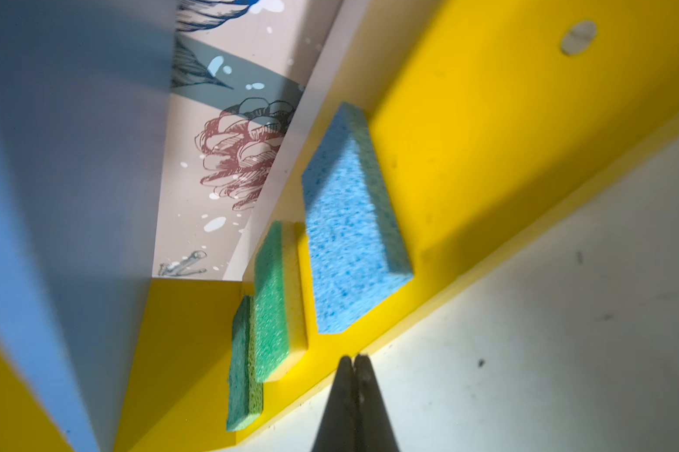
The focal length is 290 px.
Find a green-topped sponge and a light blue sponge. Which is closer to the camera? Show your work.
Green-topped sponge: pixel (244, 389), depth ≈ 28.7 cm
Light blue sponge: pixel (361, 267), depth ≈ 14.8 cm
Compare the depths: 14.8 < 28.7
Closer: light blue sponge
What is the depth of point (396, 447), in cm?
6.2
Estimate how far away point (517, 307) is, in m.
0.10
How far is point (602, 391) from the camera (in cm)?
8.2
